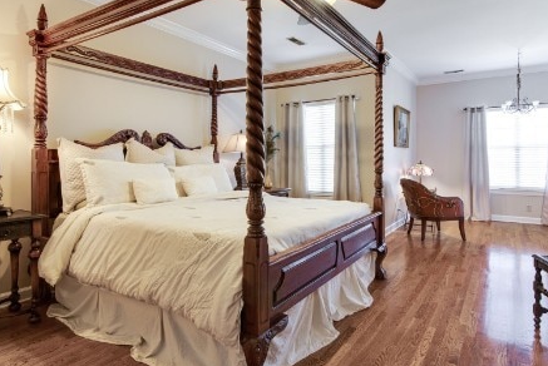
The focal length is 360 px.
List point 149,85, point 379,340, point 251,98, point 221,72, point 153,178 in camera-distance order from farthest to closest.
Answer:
point 221,72
point 149,85
point 153,178
point 379,340
point 251,98

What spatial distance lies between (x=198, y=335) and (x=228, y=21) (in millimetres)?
3228

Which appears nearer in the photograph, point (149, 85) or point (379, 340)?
point (379, 340)

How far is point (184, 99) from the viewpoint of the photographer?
4.28 meters

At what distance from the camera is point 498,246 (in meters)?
4.64

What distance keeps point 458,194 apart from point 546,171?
4.64 ft

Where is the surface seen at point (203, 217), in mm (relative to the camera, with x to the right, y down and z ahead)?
(-463, 222, 2436)

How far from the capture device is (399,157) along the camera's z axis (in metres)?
6.00

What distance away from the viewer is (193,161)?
3.96 metres

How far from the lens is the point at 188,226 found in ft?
7.09

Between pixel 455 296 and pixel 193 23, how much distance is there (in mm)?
3816

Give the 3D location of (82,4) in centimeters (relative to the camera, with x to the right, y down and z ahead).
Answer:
(-175, -165, 327)

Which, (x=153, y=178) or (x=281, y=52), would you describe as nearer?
(x=153, y=178)

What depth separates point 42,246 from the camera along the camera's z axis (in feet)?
9.19

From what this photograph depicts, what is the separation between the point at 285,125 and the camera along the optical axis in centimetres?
580

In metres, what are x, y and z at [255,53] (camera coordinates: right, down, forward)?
(-0.09, -0.64, 1.73)

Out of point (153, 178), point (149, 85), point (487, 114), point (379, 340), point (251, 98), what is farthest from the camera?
point (487, 114)

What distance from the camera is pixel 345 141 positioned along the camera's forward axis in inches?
207

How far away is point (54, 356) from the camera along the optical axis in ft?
7.41

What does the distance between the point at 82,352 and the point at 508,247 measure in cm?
476

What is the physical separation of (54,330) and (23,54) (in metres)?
2.13

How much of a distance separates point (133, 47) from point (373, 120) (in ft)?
10.6

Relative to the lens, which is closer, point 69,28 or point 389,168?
point 69,28
